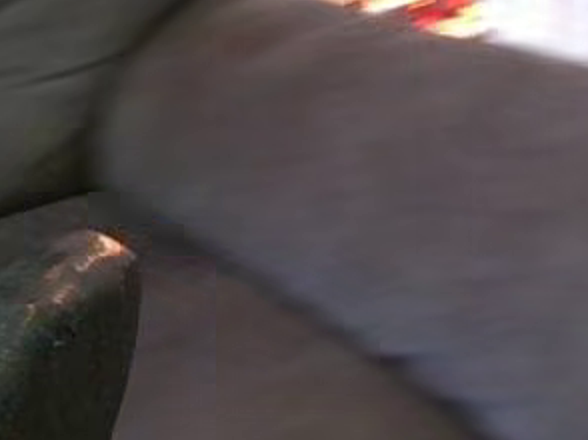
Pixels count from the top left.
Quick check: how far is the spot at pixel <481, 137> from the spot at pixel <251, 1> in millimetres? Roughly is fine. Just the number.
367
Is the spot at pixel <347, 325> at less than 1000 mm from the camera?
yes
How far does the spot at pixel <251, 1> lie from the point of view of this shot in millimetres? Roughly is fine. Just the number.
781
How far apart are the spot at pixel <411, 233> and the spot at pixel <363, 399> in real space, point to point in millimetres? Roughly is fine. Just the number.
100
